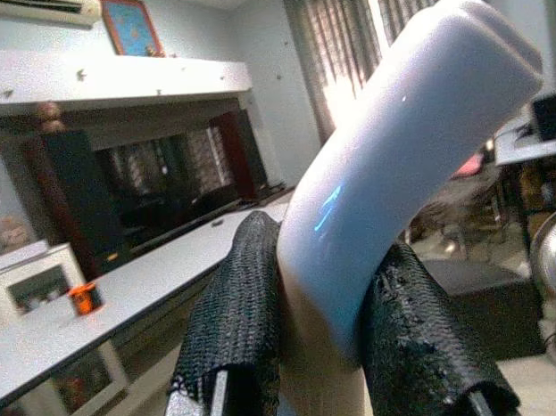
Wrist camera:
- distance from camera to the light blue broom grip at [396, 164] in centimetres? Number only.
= 6.5
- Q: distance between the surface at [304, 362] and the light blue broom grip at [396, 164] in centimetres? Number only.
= 4.4
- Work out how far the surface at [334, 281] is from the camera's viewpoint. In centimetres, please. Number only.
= 6.9
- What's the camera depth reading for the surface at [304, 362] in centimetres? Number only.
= 7.5
